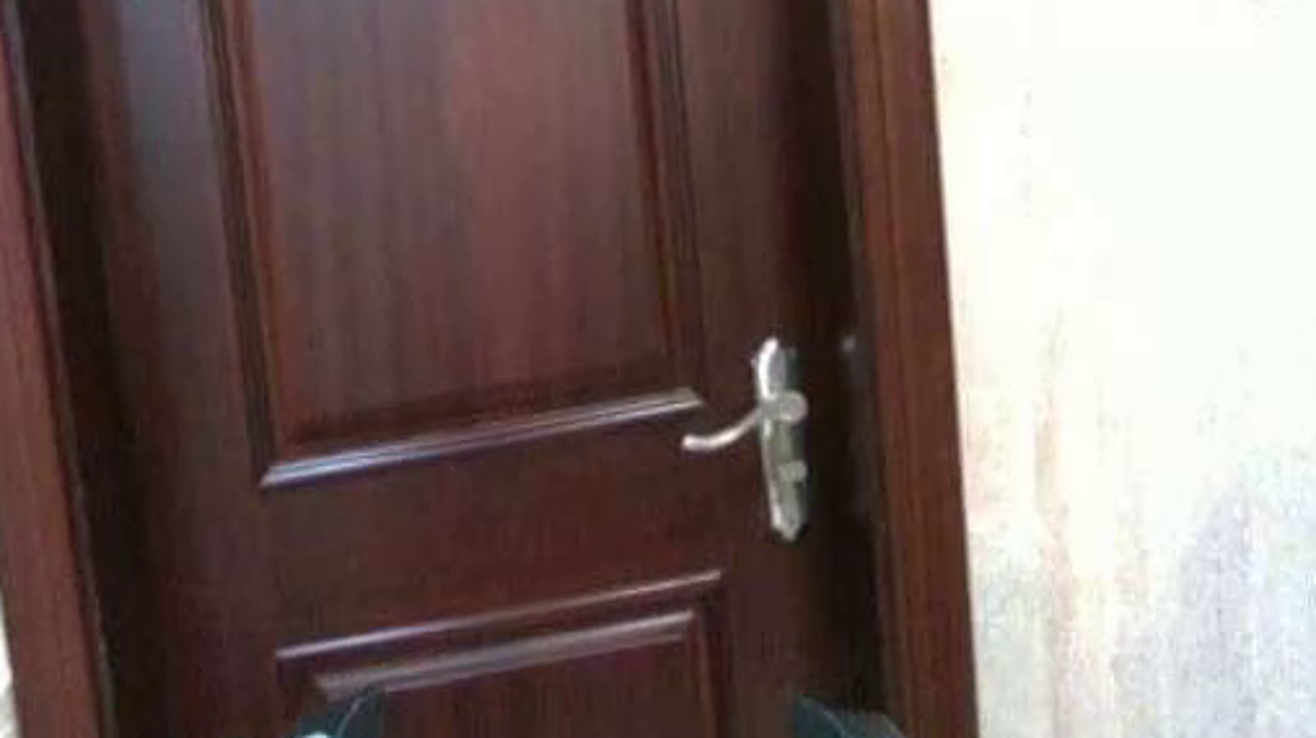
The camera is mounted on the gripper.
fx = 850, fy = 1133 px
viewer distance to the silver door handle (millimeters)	829
